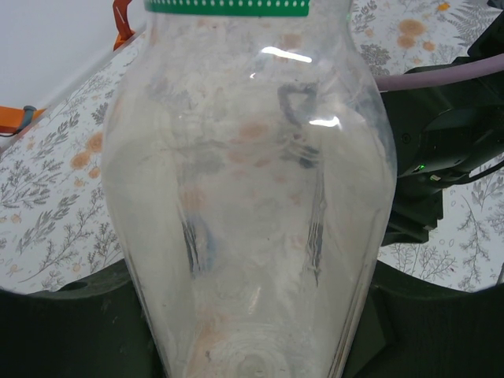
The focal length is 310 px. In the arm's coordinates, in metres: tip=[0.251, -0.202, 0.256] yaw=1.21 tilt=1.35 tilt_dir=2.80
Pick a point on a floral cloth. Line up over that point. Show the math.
Floral cloth: pixel (58, 239)
Spot straight below the gripper: (274, 301)
Error right in the picture ≈ -0.298 m
Error up in the picture ≈ 0.081 m
Picture right, in the arm's axes = (cos(yaw), sin(yaw)) = (cos(1.21), sin(1.21)) = (0.353, 0.936)
Picture up, in the arm's axes = (-sin(yaw), cos(yaw)) = (-0.936, 0.353)
Move = error right · picture right + error up · picture up = -0.298 · (0.353, 0.936) + 0.081 · (-0.936, 0.353) = (-0.181, -0.250) m
Target = tip + move = (0.251, -0.202) + (-0.181, -0.250) = (0.070, -0.452) m
Length of the move = √((-0.181)² + (-0.250)²) = 0.309 m
Lined up to begin with (within 0.02 m)? 0.309 ≥ 0.02, so no
